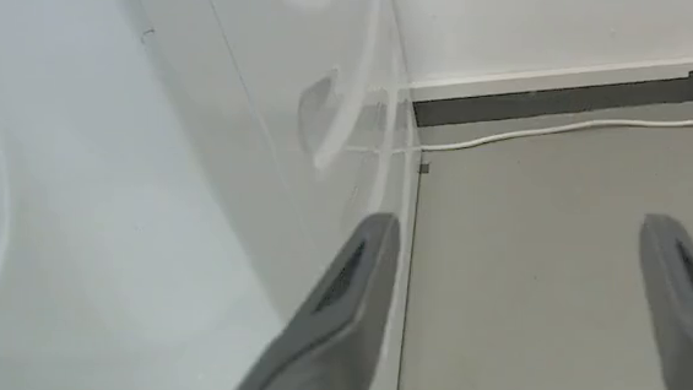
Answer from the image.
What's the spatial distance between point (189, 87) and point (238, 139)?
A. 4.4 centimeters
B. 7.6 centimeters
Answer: A. 4.4 centimeters
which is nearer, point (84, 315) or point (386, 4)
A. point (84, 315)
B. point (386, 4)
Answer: A. point (84, 315)
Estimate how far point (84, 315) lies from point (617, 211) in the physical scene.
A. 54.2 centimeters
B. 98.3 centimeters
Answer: A. 54.2 centimeters
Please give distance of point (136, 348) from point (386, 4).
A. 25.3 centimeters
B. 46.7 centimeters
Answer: B. 46.7 centimeters
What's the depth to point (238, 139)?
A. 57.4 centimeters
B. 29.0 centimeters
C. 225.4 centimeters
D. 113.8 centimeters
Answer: B. 29.0 centimeters
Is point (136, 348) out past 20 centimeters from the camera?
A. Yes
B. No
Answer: A. Yes
